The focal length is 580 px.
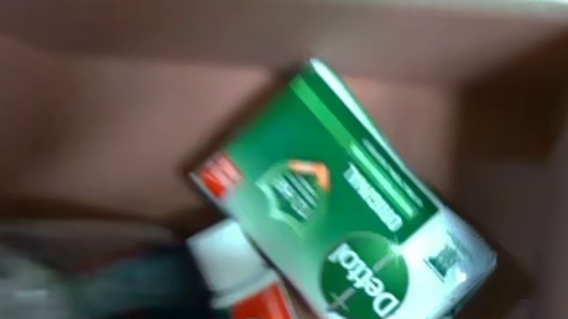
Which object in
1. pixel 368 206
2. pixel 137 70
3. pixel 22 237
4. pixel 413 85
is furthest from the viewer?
pixel 137 70

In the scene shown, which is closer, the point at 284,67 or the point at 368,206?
the point at 368,206

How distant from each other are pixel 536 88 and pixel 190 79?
4.80 inches

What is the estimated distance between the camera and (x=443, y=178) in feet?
0.644

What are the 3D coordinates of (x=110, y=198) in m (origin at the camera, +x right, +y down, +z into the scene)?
(-0.062, 0.015, 0.229)

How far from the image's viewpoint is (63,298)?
128 mm

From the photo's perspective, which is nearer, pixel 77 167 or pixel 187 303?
pixel 187 303

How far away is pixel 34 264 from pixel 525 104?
0.151 m

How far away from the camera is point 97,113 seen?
0.234 meters

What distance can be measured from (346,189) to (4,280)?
9.0 centimetres

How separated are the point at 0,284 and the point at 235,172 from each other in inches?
3.04

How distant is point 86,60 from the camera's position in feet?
0.777

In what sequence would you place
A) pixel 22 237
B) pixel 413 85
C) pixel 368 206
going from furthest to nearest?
pixel 413 85, pixel 368 206, pixel 22 237

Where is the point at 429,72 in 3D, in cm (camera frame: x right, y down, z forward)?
(4.6, -2.7, 18.2)

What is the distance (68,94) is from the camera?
238mm

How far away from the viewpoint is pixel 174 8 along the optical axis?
0.160 meters

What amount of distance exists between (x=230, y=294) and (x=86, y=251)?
4.5cm

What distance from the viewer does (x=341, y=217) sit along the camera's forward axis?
6.88 inches

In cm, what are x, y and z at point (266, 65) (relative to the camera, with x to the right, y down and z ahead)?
(-0.5, -3.2, 21.0)

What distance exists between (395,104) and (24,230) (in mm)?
118

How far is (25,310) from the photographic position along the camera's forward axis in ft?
0.406

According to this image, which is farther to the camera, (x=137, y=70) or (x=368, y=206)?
(x=137, y=70)

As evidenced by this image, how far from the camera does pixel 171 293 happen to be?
0.172m
